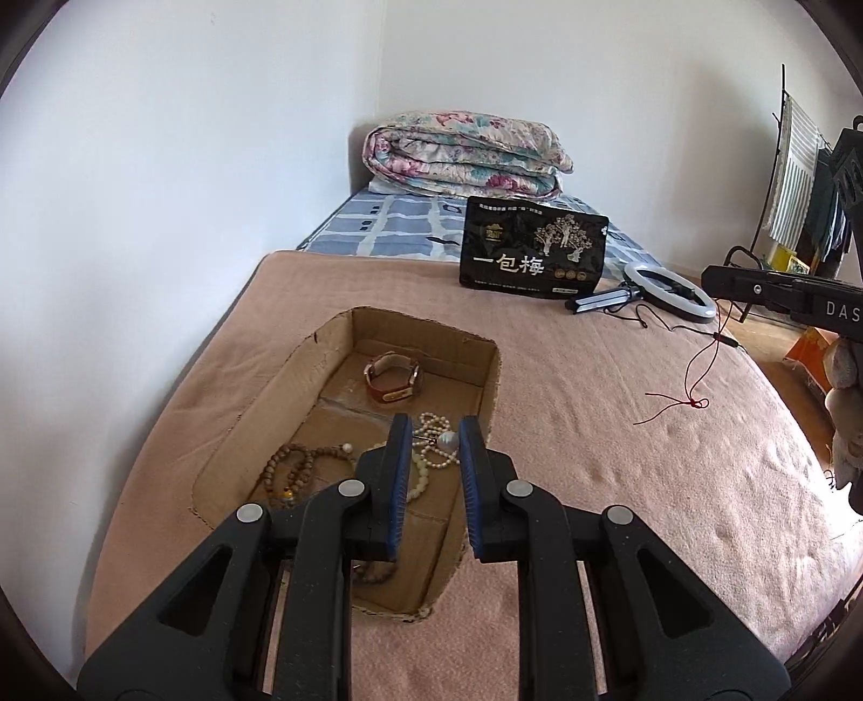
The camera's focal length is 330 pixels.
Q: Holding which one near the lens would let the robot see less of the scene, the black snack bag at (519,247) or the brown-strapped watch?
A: the black snack bag
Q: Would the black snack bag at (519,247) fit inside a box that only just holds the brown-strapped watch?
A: no
